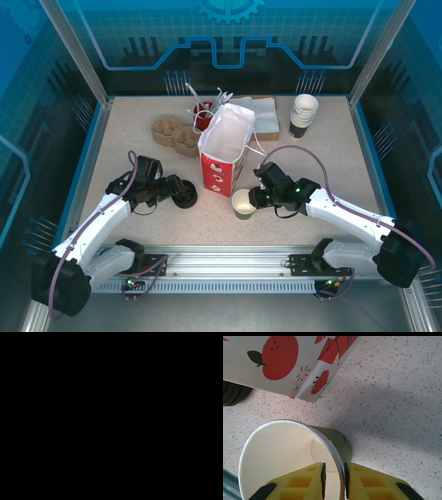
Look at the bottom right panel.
Report the horizontal and vertical correction that brings the gripper in line with the red-and-white paper bag at [292, 366]. (Unit: centimetres) No need to be exact. Leave out the unit. Positive means right and down. -> -4, -6
How far are the fingers' ends from the lidless olive-green paper cup at [285, 452] in centimetres? No need to be exact. Leave out the unit. -> 8
